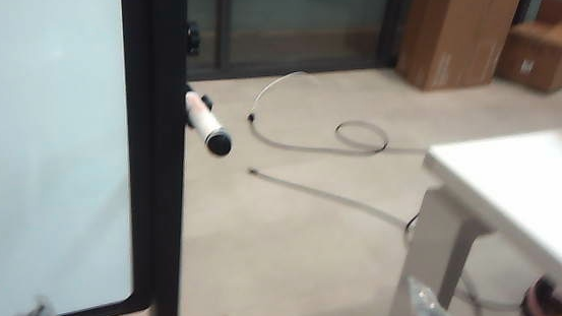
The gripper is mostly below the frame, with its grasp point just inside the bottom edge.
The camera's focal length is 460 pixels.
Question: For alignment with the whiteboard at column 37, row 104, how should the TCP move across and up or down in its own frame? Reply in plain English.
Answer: The sideways and vertical offset from the gripper's axis to the whiteboard at column 37, row 104 is 0.140 m left and 0.052 m down.

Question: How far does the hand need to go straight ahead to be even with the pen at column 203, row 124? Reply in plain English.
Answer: Moving straight along its axis, the tool tip reaches the level of the pen at column 203, row 124 after 0.189 m.

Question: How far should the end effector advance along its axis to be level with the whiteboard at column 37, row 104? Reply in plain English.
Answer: Ignoring sideways offset, the whiteboard at column 37, row 104 is ahead of the fingertips along the approach axis by 0.186 m.

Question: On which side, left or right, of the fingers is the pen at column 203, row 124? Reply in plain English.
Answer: Relative to the end effector, the pen at column 203, row 124 falls on the left.

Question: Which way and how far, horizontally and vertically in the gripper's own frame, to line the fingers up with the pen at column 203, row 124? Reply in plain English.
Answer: In the gripper's own frame, pointing the fingers straight at the pen at column 203, row 124 calls for a shift of 0.040 m left and 0.067 m down.

